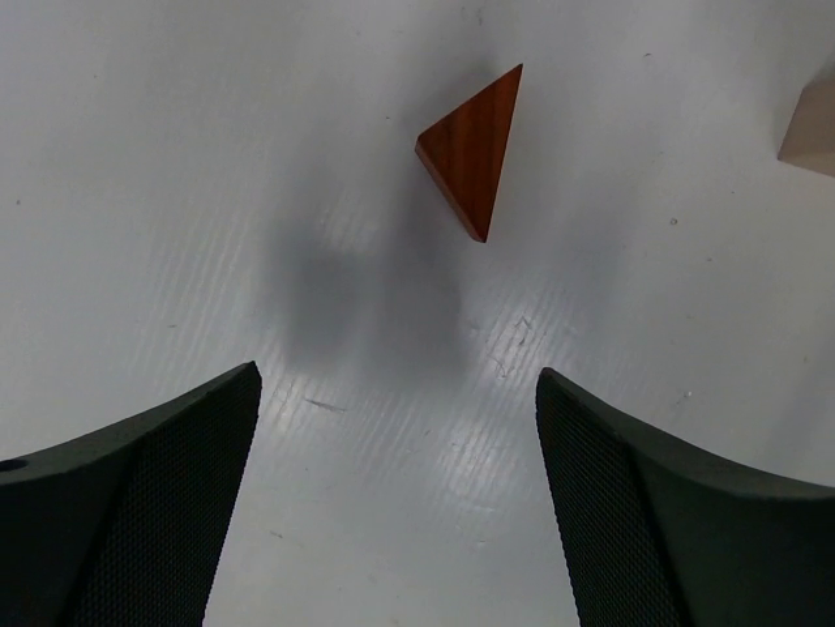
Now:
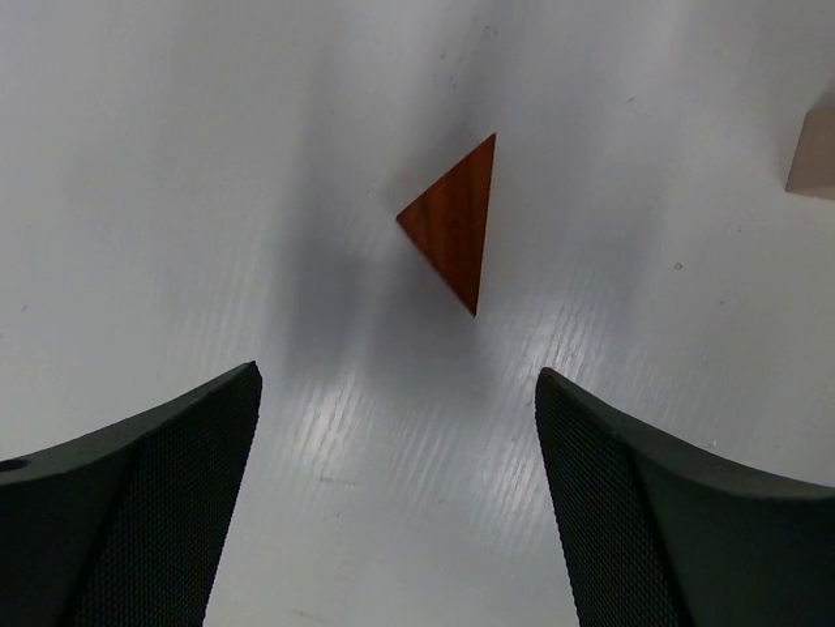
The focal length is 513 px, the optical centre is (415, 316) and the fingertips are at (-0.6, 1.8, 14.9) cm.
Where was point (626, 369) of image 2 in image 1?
[615, 317]
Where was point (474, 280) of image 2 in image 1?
[488, 206]
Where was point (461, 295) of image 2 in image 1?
[473, 222]
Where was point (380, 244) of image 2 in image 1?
[394, 173]
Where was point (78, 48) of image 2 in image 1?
out of view
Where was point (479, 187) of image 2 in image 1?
[501, 116]
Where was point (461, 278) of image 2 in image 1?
[476, 202]
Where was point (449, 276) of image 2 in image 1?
[464, 199]
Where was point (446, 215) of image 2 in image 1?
[468, 140]
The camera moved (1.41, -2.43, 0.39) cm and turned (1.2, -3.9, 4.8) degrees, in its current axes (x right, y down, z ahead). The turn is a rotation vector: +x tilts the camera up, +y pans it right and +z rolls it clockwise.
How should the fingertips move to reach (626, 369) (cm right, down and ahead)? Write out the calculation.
Match in image 1: (615, 317)
Lens distortion: small
Without the rotation = (615, 317) rotated by (-1.2, 3.9, -4.8) degrees = (656, 309)
Parallax in y = 309 − 369 = -60 px
Pixels from centre = 309 − 316 = -7 px
Depth = (focal length × move down − pixels from centre × move ahead) ÷ parallax = (513 × (-2.43) − (-7) × 0.39) ÷ (-60) = (-1246.59 − (-2.73)) ÷ (-60) = -1243.86 ÷ (-60) = 20.7 cm
Right of the camera = (x − centre x) × depth ÷ focal length = (626 − 415) × 20.7 ÷ 513 = 8.5 cm
Down from the camera = (y − centre y) × depth ÷ focal length = (369 − 316) × 20.7 ÷ 513 = 2.1 cm
From the fingertips = (right, down, depth) − fingertips = (8.5, 2.1, 20.7) − (-0.6, 1.8, 14.9) = (9.1, 0.3, 5.8) cm
Between the fingers? no
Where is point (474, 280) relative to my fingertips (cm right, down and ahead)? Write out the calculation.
Match in image 1: (488, 206)
Lens distortion: small
Without the rotation = (488, 206) rotated by (-1.2, 3.9, -4.8) degrees = (514, 209)
Parallax in y = 209 − 280 = -71 px
Pixels from centre = 209 − 316 = -107 px
Depth = (focal length × move down − pixels from centre × move ahead) ÷ parallax = (513 × (-2.43) − (-107) × 0.39) ÷ (-71) = (-1246.59 − (-41.73)) ÷ (-71) = -1204.86 ÷ (-71) = 17.0 cm
Right of the camera = (x − centre x) × depth ÷ focal length = (474 − 415) × 17.0 ÷ 513 = 2.0 cm
Down from the camera = (y − centre y) × depth ÷ focal length = (280 − 316) × 17.0 ÷ 513 = -1.2 cm
From the fingertips = (right, down, depth) − fingertips = (2.0, -1.2, 17.0) − (-0.6, 1.8, 14.9) = (2.6, -3.0, 2.1) cm
Between the fingers? no
